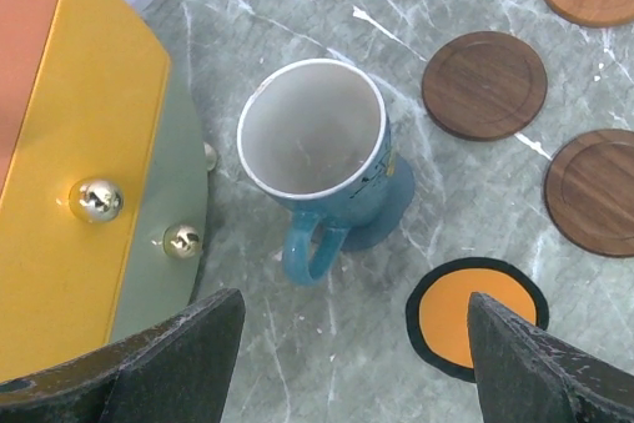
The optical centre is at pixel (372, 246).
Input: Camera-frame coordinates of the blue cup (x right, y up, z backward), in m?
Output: (-0.038, 0.073, -0.316)
